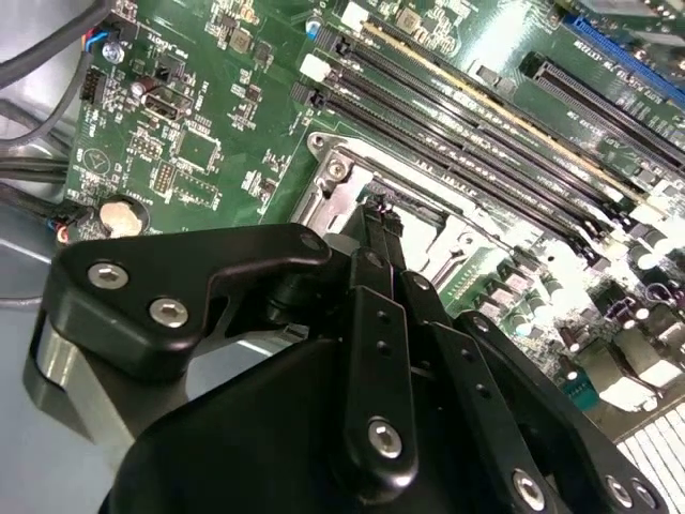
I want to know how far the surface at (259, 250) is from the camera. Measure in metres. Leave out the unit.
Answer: 0.098
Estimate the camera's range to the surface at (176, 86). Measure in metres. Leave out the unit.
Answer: 0.173
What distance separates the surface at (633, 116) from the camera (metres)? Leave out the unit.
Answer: 0.169
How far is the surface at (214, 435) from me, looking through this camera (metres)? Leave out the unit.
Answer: 0.060
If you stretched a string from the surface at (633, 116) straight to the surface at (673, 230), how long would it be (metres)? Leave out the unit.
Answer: 0.064
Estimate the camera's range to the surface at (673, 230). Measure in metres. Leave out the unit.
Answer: 0.196
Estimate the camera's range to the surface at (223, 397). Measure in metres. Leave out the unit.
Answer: 0.067
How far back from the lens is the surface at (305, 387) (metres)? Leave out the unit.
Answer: 0.076
